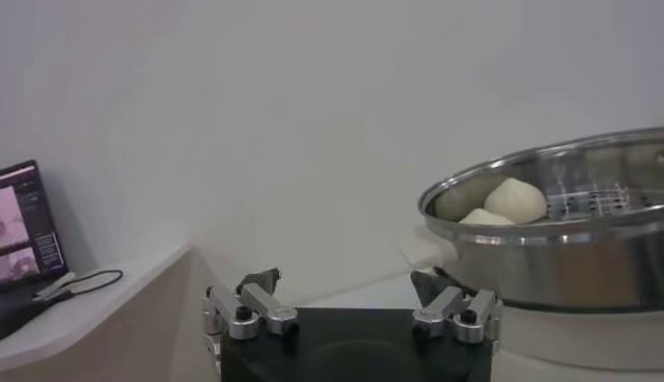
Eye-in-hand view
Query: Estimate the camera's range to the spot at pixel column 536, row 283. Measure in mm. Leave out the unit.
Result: 268
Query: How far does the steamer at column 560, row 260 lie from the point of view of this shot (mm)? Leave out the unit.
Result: 251
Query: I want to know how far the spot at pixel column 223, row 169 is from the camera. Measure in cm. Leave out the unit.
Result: 70.7
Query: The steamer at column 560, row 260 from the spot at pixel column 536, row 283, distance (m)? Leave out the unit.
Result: 0.029
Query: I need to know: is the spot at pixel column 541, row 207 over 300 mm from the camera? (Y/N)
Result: Y.
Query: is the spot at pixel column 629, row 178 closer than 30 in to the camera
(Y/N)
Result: Y.
